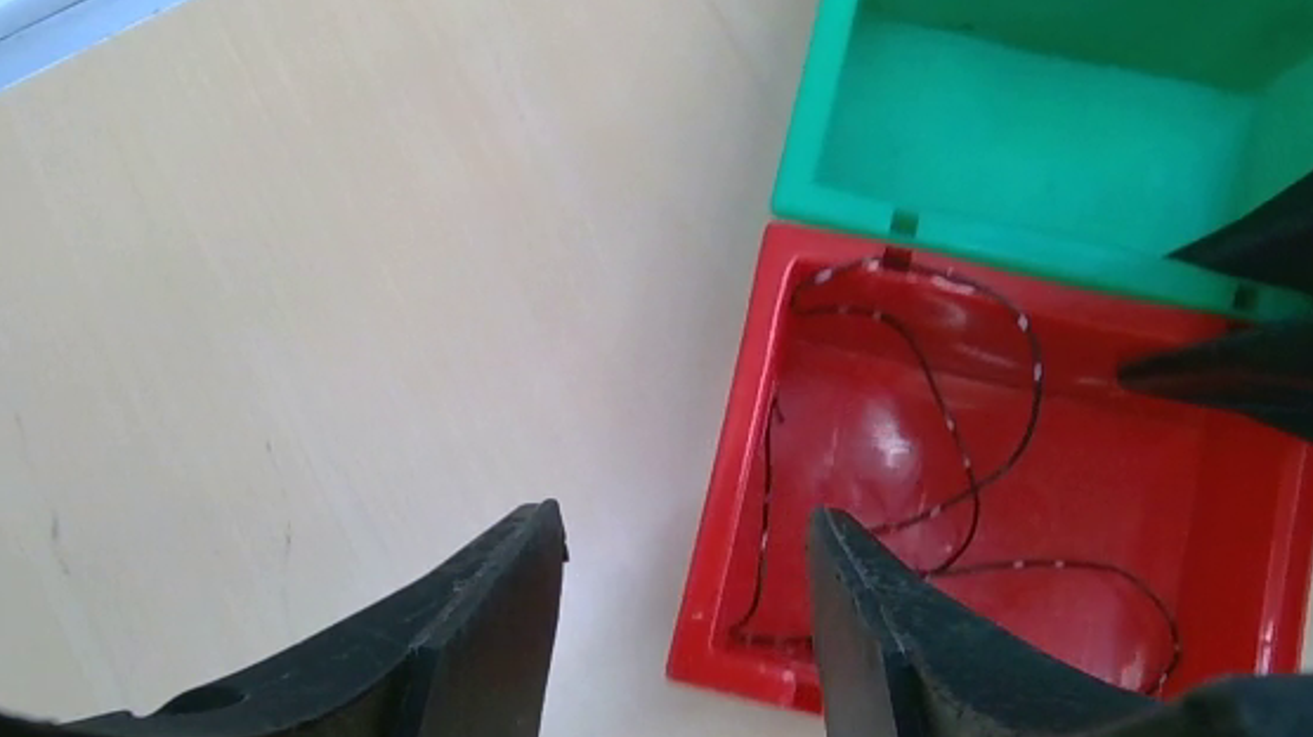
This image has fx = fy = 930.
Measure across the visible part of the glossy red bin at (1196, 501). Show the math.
Physical size ≈ 16.5 cm
Edge pixels: (719, 450), (1309, 578)
Size in pixels = √((1309 − 719)² + (578 − 450)²) = 604 px
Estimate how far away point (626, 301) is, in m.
0.32
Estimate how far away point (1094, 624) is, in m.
0.29
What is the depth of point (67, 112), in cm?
32.8
